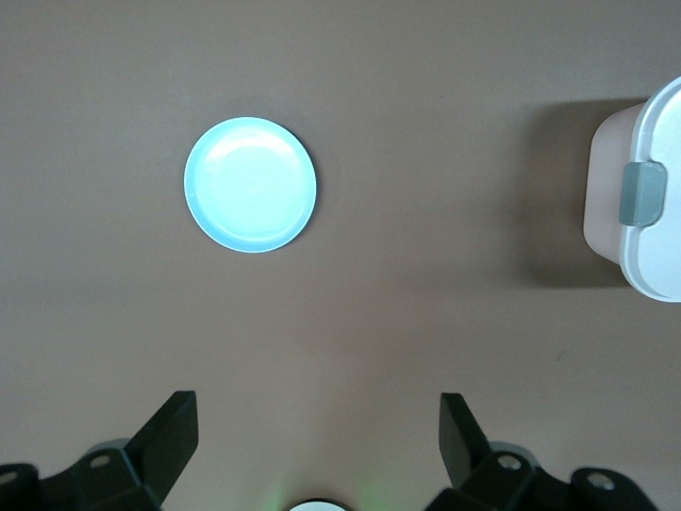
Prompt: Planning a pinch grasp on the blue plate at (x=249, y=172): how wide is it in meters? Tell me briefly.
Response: The physical width of the blue plate at (x=249, y=172) comes out to 0.184 metres.

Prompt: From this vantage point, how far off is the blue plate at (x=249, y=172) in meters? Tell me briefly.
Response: The depth of the blue plate at (x=249, y=172) is 0.577 metres.

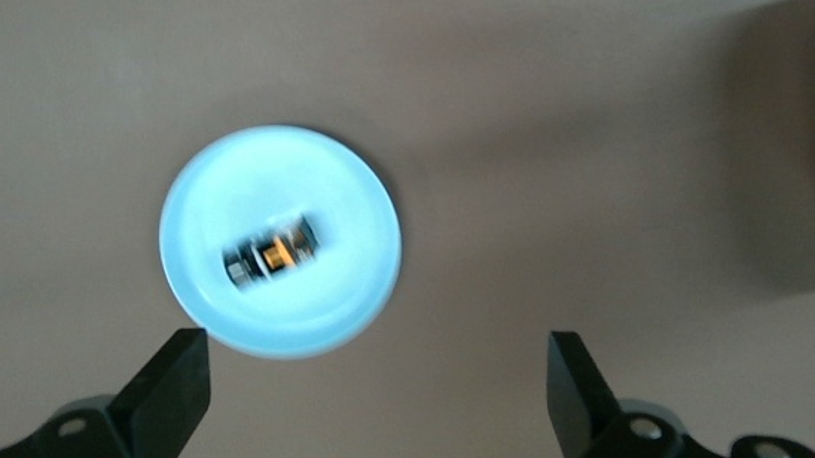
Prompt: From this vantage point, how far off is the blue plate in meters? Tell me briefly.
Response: The depth of the blue plate is 0.453 metres.

